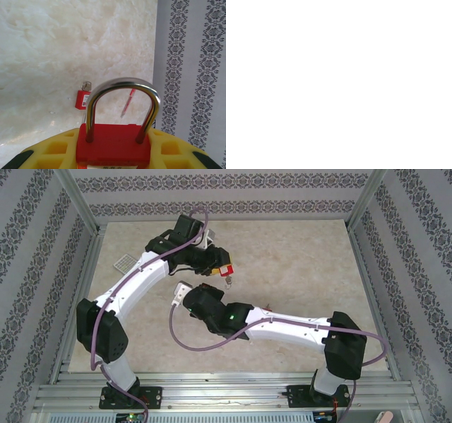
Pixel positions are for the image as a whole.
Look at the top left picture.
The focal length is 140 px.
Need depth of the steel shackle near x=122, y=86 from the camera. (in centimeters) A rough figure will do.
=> ~5 cm.
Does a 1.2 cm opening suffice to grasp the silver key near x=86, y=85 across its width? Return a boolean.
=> False
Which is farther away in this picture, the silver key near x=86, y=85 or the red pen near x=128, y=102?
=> The red pen.
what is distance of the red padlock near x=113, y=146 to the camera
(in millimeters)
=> ~72 mm.
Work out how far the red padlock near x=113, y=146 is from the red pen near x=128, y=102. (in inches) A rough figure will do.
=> ~18 in.
